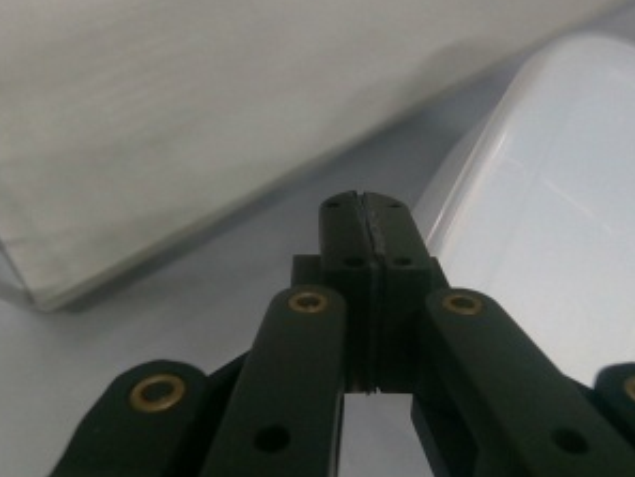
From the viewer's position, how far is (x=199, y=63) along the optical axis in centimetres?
15.3

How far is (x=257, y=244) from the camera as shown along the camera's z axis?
153mm

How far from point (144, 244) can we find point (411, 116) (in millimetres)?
111

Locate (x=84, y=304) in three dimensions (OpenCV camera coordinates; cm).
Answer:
(-6.8, 1.9, 13.6)

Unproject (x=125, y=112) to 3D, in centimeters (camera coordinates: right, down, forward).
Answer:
(-5.8, -3.8, 14.2)

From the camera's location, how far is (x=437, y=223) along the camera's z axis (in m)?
0.164

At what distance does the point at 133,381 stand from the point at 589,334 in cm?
17.6

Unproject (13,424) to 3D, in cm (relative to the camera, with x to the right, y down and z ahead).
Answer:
(-8.1, 5.0, 12.4)

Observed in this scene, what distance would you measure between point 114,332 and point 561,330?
15.8cm

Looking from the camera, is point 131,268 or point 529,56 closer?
point 131,268

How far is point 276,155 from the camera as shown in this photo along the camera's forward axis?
151 mm

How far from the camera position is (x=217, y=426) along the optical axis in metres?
0.064

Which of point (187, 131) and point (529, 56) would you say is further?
point (529, 56)

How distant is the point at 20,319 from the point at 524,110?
0.632 feet

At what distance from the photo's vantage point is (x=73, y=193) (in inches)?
5.21

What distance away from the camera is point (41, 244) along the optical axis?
0.126 metres

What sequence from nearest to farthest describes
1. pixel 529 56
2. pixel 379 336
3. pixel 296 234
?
pixel 379 336
pixel 296 234
pixel 529 56

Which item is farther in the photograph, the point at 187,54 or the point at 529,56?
the point at 529,56

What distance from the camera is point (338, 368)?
0.210 feet

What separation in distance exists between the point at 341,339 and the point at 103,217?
9.2cm

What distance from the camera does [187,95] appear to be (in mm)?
149

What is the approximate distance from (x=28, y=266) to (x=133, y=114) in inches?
2.09

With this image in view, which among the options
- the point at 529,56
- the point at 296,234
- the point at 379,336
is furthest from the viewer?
the point at 529,56
